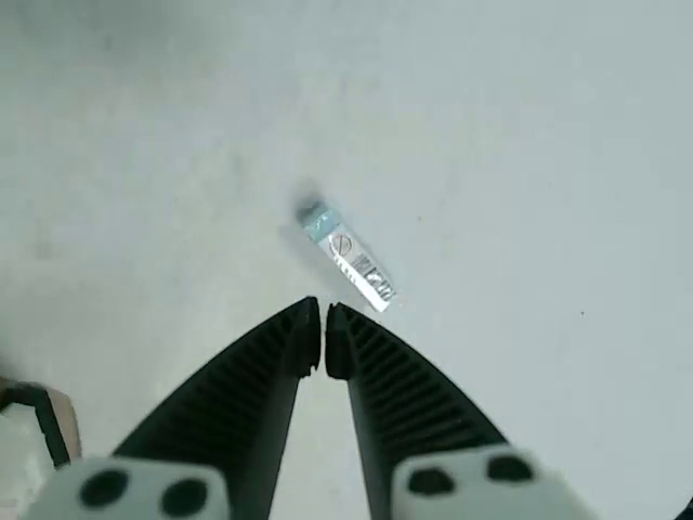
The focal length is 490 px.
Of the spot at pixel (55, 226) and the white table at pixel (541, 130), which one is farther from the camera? The white table at pixel (541, 130) is more distant.
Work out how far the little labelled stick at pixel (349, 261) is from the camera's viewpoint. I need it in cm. 24.1 cm, roughly.
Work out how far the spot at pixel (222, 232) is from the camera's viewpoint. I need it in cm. Around 22.6 cm.
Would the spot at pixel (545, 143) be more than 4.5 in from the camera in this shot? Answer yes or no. yes
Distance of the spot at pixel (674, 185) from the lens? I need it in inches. That's 10.6 in.
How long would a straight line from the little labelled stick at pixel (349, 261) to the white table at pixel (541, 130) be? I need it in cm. Approximately 11.7 cm.
